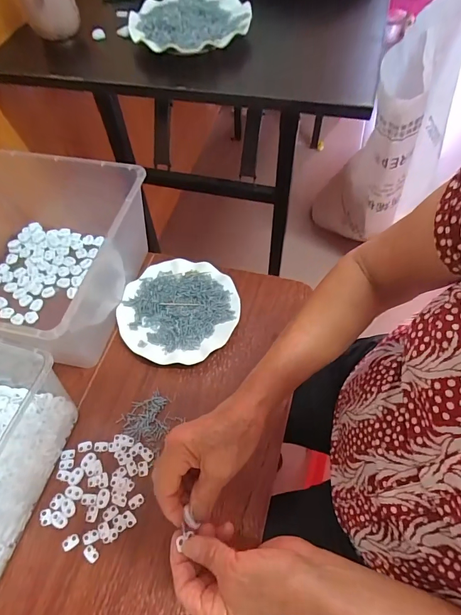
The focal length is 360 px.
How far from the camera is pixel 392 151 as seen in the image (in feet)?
3.001

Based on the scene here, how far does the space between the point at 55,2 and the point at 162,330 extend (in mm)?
526

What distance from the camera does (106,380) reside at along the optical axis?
52.1 centimetres

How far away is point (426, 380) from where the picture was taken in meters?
0.264

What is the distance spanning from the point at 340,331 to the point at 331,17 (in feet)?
2.316

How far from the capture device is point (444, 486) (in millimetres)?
252

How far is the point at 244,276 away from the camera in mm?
613

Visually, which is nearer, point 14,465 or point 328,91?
point 14,465

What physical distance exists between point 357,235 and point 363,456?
1.037 m

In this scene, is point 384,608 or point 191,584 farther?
point 191,584

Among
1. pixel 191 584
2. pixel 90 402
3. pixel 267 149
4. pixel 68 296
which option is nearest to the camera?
pixel 191 584

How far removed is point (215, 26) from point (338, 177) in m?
0.832

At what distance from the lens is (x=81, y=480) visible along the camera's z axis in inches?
17.24

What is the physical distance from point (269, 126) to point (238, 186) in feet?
0.447

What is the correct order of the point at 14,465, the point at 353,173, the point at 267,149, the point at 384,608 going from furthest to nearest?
the point at 353,173 → the point at 267,149 → the point at 14,465 → the point at 384,608

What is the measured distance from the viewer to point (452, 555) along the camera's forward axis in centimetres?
26.4

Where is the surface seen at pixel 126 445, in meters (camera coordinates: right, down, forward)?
(-0.138, 0.184, 0.462)

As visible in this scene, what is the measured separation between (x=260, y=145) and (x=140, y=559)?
699 millimetres

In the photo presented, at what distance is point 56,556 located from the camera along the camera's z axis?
39.3cm

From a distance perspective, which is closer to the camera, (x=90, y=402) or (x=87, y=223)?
(x=90, y=402)

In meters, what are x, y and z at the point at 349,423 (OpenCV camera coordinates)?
(0.126, 0.125, 0.376)

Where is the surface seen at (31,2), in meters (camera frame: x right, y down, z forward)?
(-0.305, -0.459, 0.604)

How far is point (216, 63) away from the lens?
2.025ft
